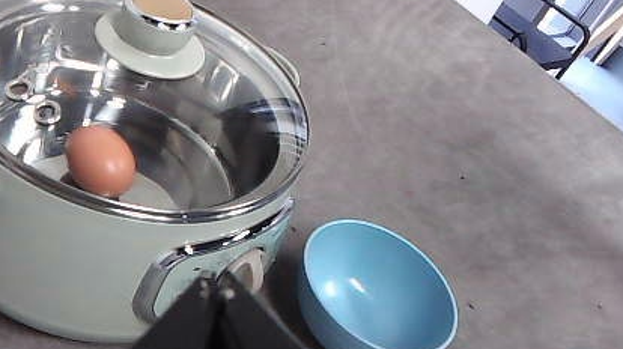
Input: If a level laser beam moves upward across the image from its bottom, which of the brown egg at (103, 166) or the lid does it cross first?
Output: The brown egg
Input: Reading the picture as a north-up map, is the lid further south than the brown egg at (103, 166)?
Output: No
